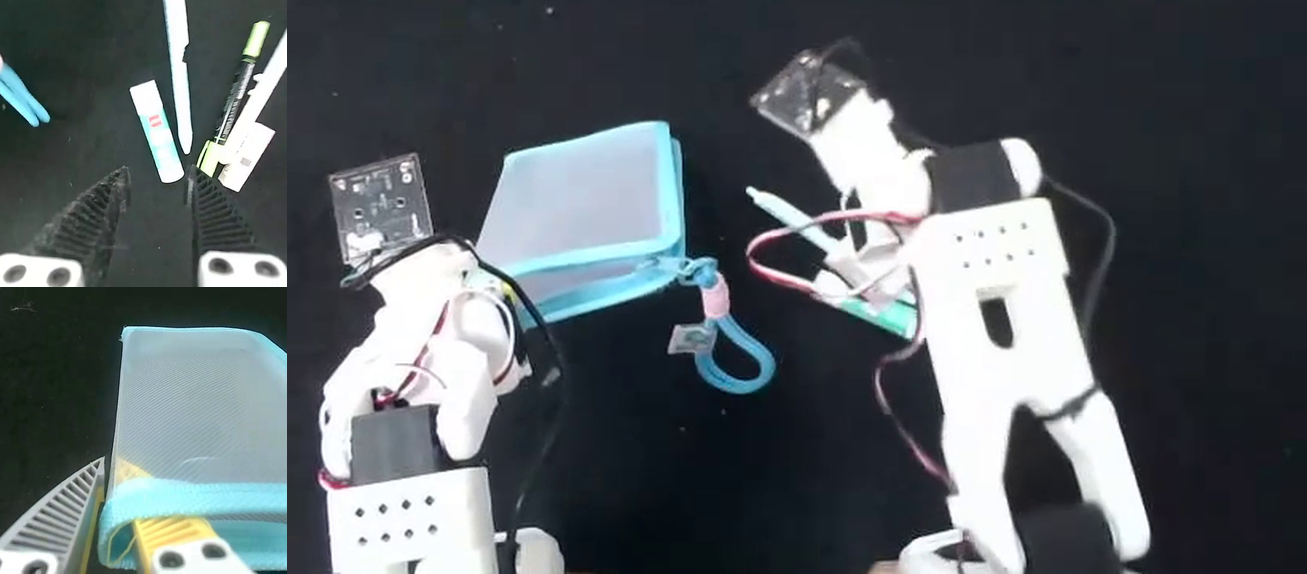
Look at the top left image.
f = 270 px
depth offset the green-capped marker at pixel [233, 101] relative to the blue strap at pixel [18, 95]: 3.2 cm.
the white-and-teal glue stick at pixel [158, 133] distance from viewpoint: 20.8 cm.
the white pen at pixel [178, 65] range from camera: 21.2 cm.
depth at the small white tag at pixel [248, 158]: 24.2 cm.
